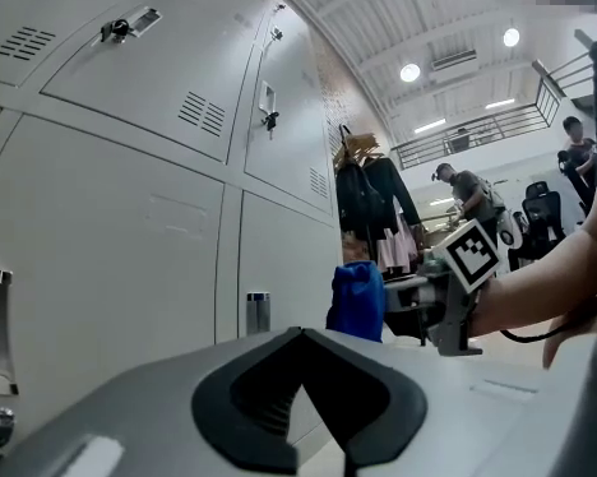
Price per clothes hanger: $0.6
Input: farther from camera: pixel (x=407, y=199) than pixel (x=138, y=306)? Answer in JSON.
Output: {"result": true}
Input: what depth is the cloth at pixel (x=355, y=302) at
I need it in metres. Answer in JSON.
Output: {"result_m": 0.202}
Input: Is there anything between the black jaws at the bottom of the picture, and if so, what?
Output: Nothing that I can see.
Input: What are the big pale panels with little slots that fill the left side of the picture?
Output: They are the doors of metal lockers.
Input: Less than 0.5 meters between the lens and pixel (x=188, y=87)? Answer in JSON.
Output: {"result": true}
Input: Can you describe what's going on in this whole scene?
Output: A gripper camera looks out at a row of pale grey metal lockers on the left. On the right, an arm reaches in with a second gripper device that carries a black-and-white square marker, next to something blue and soft. Behind it are hanging clothes, a couple of people and an upper level with a railing.
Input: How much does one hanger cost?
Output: $0.6
Input: What's the camera depth reading for pixel (x=345, y=142), in metres? Answer in JSON.
Output: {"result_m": 1.271}
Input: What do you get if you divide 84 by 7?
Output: Dividing 84 by 7 gives 12.
